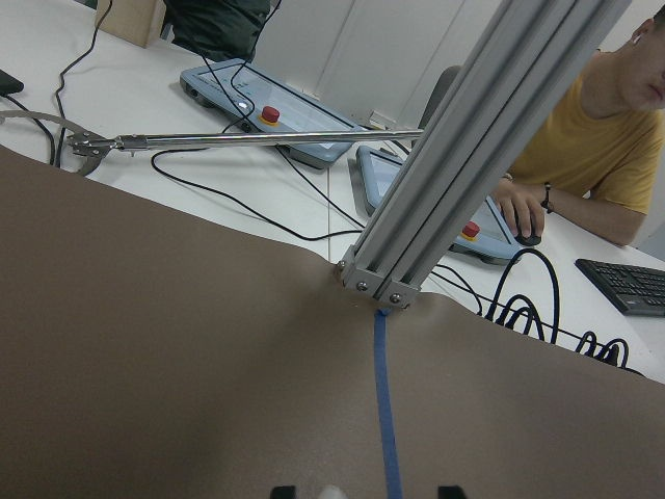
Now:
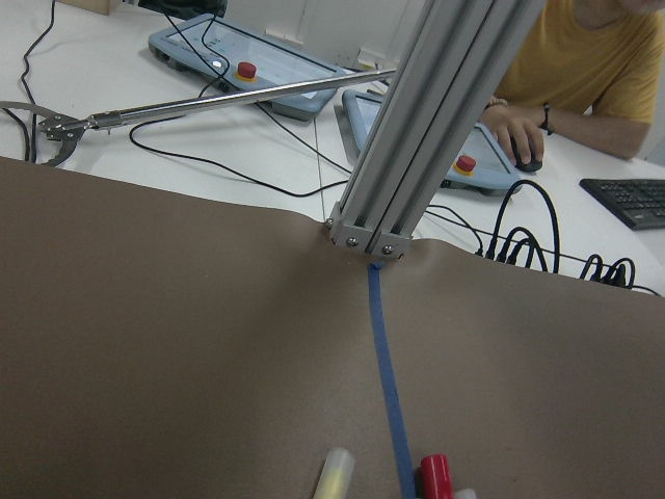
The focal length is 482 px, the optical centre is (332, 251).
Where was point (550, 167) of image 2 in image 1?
[548, 244]
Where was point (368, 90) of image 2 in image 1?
[381, 149]
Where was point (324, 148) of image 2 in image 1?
[335, 197]
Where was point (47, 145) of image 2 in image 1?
[71, 158]
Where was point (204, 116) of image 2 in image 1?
[224, 152]
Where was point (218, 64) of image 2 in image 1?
[244, 106]
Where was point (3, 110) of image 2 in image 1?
[34, 120]
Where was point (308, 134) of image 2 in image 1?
[321, 182]
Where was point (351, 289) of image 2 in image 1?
[357, 332]
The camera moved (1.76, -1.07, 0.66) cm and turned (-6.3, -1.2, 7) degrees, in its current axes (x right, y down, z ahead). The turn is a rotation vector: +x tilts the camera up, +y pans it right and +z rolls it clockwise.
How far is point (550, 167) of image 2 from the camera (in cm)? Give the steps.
In image 1: (548, 244)
Lens distortion: small
With the camera's turn undone = (548, 244) rotated by (6.3, 1.2, -7) degrees = (557, 163)
Disparity in x = 557 - 550 = 7 px, too small to triangulate
Depth: about 99.8 cm
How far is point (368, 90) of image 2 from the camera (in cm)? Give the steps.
In image 1: (381, 149)
Lens distortion: small
With the camera's turn undone = (381, 149) rotated by (6.3, 1.2, -7) degrees = (376, 86)
Disparity in x = 376 - 368 = 8 px, too small to triangulate
Depth: about 96.8 cm
